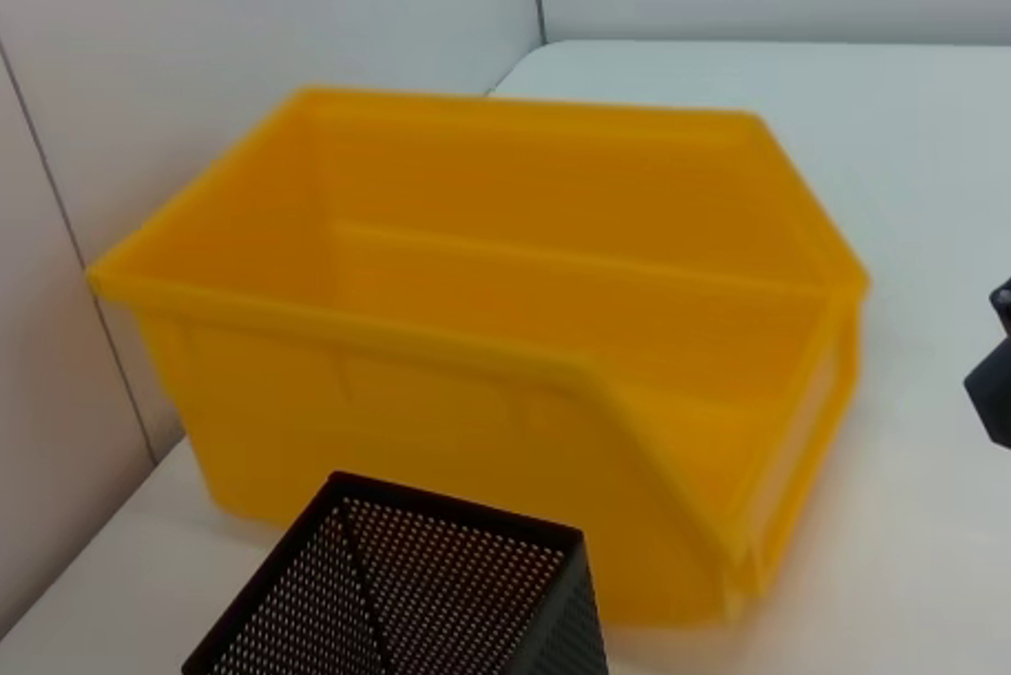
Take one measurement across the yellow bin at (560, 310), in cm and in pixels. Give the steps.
Actual size ≈ 24.0 cm
Edges: (145, 336), (854, 378)
Size in the image = √((854 - 145)² + (378 - 336)²) = 710 px
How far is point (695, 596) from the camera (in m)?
0.393
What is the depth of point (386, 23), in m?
0.683
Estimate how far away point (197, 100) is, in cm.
56.2
